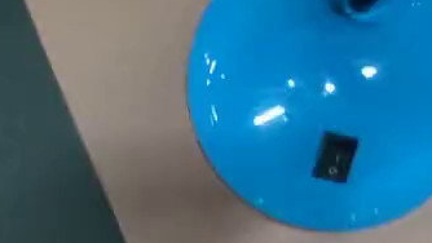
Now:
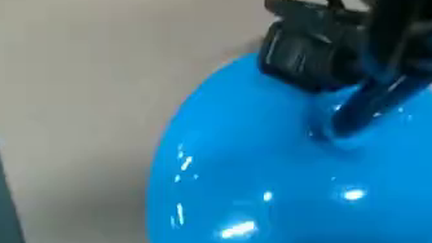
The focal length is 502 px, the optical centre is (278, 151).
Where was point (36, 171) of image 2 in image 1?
[83, 72]
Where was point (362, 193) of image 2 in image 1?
[377, 69]
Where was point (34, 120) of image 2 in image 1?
[75, 27]
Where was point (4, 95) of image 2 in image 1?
[45, 5]
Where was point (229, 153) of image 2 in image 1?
[257, 41]
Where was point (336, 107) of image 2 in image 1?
out of view
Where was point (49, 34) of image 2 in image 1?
out of view
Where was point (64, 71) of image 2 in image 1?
out of view
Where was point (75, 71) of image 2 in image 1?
out of view
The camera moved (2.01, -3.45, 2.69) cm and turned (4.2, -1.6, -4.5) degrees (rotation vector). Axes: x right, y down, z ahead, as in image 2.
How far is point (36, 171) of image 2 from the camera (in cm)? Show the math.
In image 1: (83, 72)
Lens distortion: small
Without the rotation = (83, 72) rotated by (-4.2, 1.6, 4.5) degrees = (106, 96)
Shift in y = 96 - 171 = -75 px
Pixels from centre = 96 - 151 = -55 px
Depth = (focal length * move down - pixels from centre * move ahead) / shift = (502 * (-3.45) - (-55) * 2.69) / (-75) = (-1731.9 - (-147.95)) / (-75) = -1583.95 / (-75) = 21.1 cm
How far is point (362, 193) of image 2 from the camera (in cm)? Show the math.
In image 1: (377, 69)
Lens distortion: small
Without the rotation = (377, 69) rotated by (-4.2, 1.6, 4.5) degrees = (395, 115)
Shift in y = 115 - 193 = -78 px
Pixels from centre = 115 - 151 = -36 px
Depth = (focal length * move down - pixels from centre * move ahead) / shift = (502 * (-3.45) - (-36) * 2.69) / (-78) = (-1731.9 - (-96.84)) / (-78) = -1635.06 / (-78) = 21.0 cm
